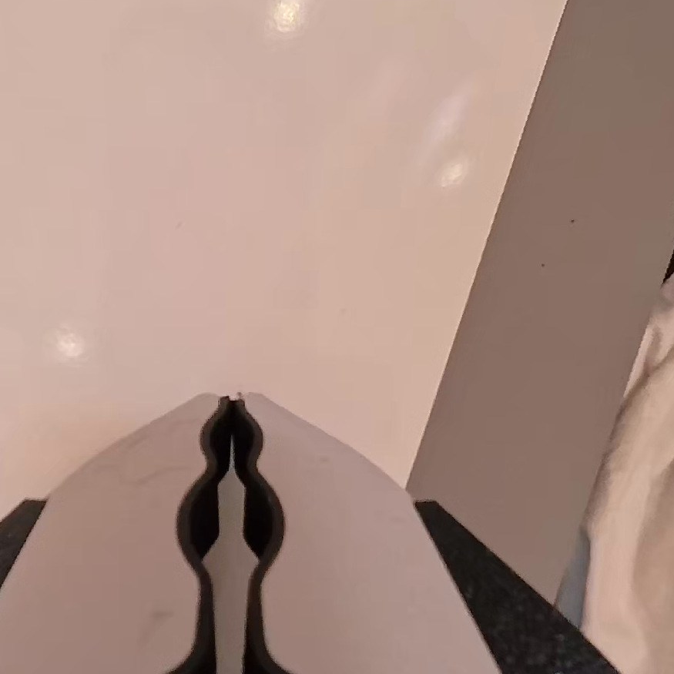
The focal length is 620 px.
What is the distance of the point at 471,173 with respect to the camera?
210 mm

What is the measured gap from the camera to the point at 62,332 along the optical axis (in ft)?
0.429

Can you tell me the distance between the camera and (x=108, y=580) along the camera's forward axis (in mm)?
72

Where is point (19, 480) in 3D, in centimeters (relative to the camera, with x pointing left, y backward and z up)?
(6.7, -11.8, -3.0)

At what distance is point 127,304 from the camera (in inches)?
5.52

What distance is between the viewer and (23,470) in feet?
0.389

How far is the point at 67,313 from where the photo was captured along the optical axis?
132 mm

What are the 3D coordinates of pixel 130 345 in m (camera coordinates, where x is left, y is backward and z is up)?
(0.048, -0.138, -0.002)

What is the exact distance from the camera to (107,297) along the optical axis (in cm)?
13.8

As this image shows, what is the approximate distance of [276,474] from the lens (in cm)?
9.7

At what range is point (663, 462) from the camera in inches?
12.63
